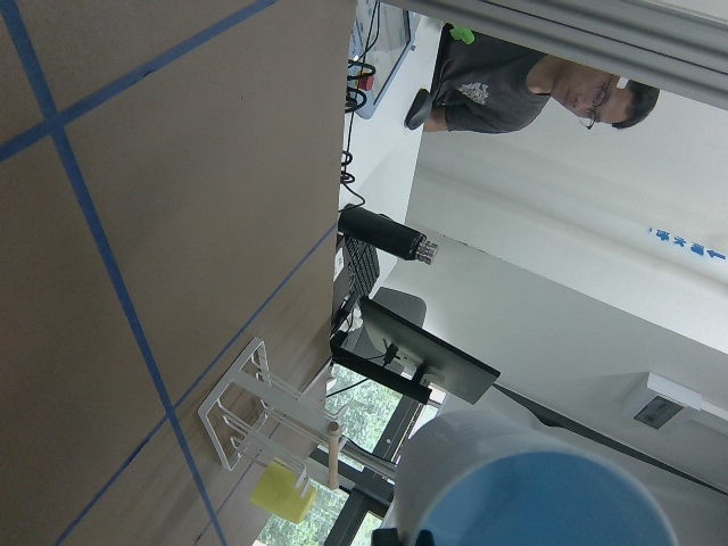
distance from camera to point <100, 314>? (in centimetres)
44.4

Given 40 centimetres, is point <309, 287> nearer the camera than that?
No.

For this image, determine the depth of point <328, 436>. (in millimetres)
681

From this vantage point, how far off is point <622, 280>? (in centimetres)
238.6

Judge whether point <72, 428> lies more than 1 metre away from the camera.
No.

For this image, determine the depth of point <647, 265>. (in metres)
2.444

